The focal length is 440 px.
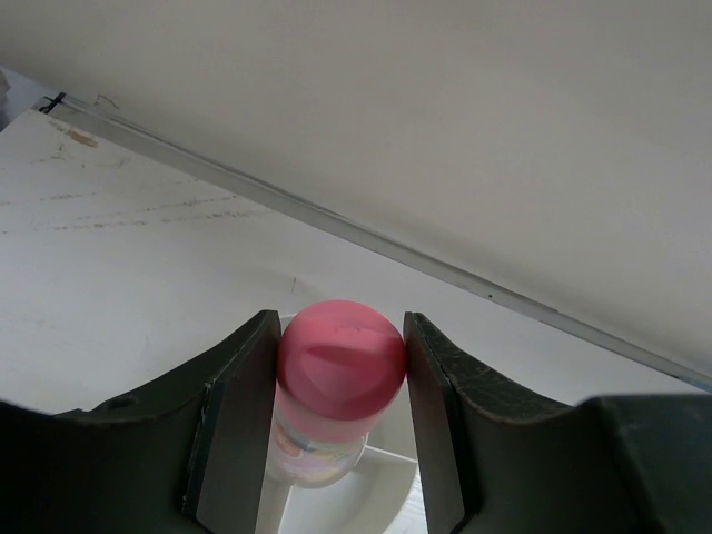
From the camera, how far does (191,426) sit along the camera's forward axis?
0.230ft

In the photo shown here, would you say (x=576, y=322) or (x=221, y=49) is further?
(x=576, y=322)

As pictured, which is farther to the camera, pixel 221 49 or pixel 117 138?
pixel 117 138

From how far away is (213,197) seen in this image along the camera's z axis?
1.367 ft

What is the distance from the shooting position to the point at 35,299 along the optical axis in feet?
1.100

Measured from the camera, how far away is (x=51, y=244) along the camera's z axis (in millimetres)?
356

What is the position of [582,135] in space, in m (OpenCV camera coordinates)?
(0.161, -0.100, 0.312)

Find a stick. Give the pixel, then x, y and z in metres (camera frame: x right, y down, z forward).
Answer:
[339,358], at (-0.006, 0.026, 0.132)

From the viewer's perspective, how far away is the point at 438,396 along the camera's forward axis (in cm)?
8.5

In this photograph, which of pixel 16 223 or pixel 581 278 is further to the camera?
pixel 581 278

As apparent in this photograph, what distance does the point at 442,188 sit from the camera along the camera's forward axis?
397mm

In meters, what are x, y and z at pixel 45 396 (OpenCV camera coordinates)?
(-0.227, 0.089, 0.311)

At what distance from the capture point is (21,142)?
1.262 feet

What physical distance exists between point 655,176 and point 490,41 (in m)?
0.166

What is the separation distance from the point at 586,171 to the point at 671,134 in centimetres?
5.9

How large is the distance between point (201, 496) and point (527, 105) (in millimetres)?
314

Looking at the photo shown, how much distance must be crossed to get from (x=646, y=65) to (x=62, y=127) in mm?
472

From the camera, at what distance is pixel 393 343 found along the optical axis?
0.138m
